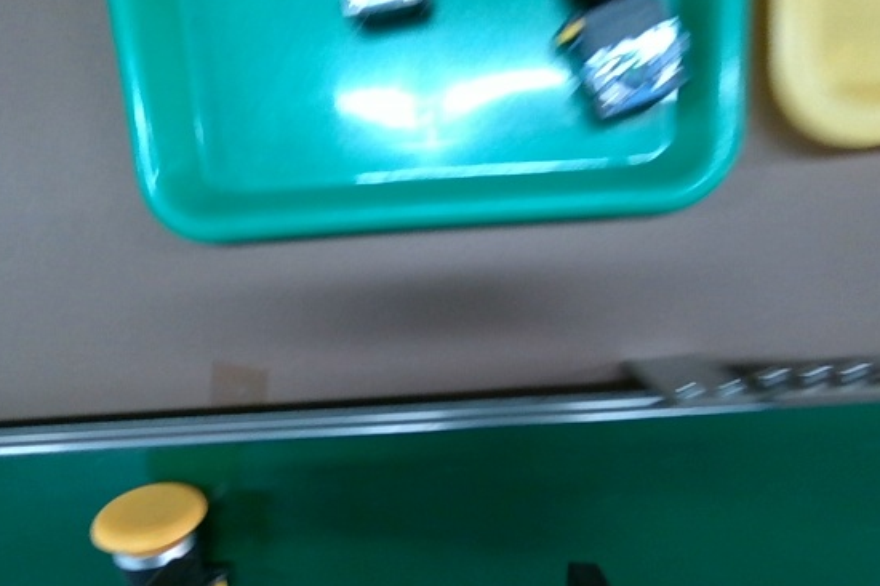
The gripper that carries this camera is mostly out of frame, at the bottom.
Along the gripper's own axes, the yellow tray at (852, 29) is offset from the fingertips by 0.184m to the right, 0.181m up and 0.108m forward.
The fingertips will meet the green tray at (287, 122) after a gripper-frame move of 0.053m to the left, 0.149m up and 0.132m forward.
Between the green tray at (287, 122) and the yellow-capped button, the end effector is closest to the yellow-capped button.
